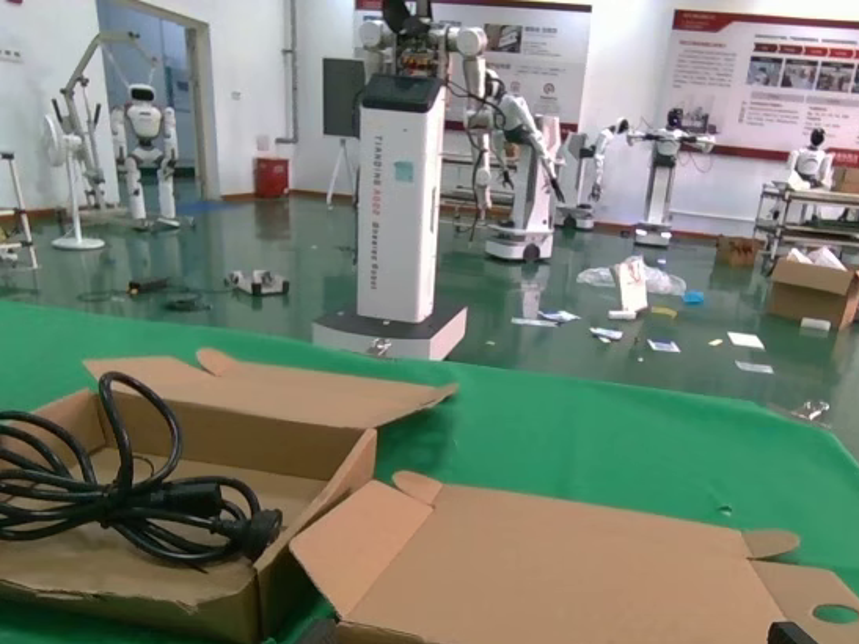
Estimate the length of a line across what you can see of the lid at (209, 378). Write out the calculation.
Real size ≈ 30.7 cm
Opposite edges: (85, 361), (423, 409)
Size in the image = √((423 − 85)² + (409 − 361)²) = 341 px
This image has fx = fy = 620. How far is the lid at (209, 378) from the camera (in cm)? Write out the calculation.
Depth = focal length × real size ÷ size in the image = 620 × 30.7 ÷ 341 = 55.8 cm
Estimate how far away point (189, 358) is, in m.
0.720
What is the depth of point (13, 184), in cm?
409.4
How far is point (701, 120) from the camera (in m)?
6.399
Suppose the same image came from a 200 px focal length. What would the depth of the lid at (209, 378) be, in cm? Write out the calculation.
Depth = focal length × real size ÷ size in the image = 200 × 30.7 ÷ 341 = 18.0 cm
